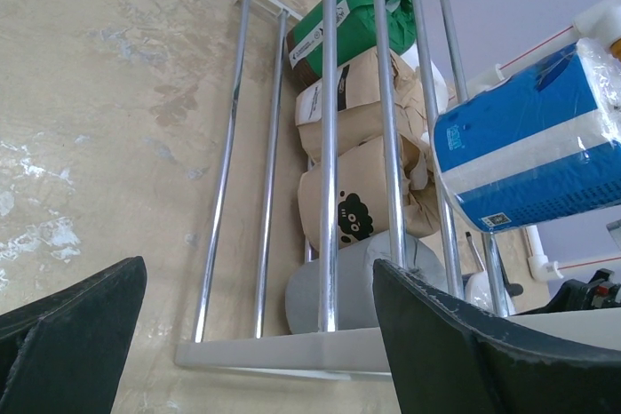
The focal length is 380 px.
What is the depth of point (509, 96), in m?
0.257
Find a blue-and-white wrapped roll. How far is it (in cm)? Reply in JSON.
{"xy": [535, 147], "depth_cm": 23.9}
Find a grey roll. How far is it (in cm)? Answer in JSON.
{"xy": [352, 294], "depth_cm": 31.5}
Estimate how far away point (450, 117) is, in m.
0.291
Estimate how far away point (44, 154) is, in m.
0.316
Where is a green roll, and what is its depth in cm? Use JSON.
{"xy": [352, 24], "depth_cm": 41.0}
